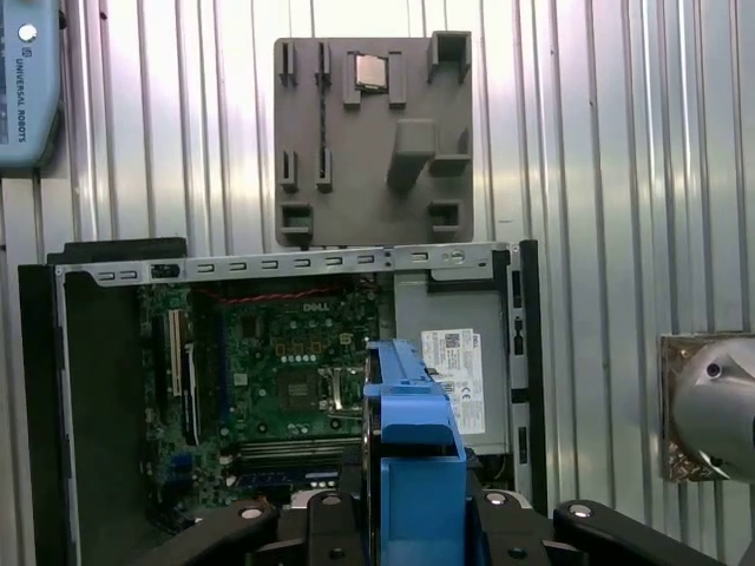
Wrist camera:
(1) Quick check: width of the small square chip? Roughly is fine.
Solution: Just about 0.03 m.
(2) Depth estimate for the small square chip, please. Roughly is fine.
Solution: It's about 0.48 m away.
